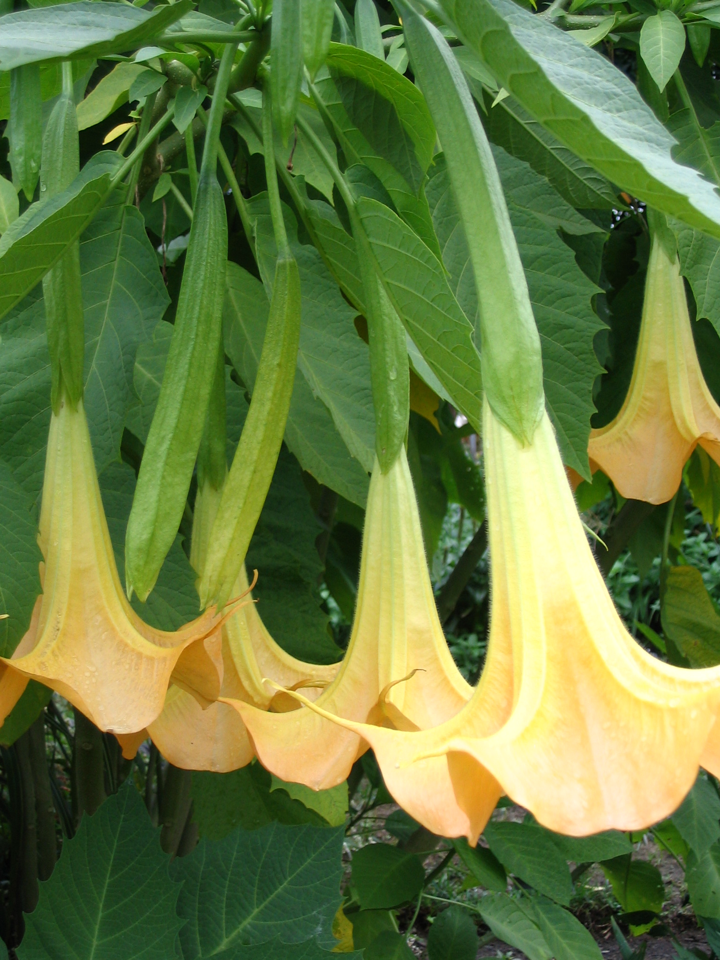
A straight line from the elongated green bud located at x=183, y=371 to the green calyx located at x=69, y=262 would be 8cm long.
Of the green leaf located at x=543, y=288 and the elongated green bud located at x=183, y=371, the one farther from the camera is the green leaf.
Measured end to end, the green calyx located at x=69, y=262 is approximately 15cm.
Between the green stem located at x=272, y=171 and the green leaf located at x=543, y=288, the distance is 23cm.
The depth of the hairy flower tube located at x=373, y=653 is 52cm.
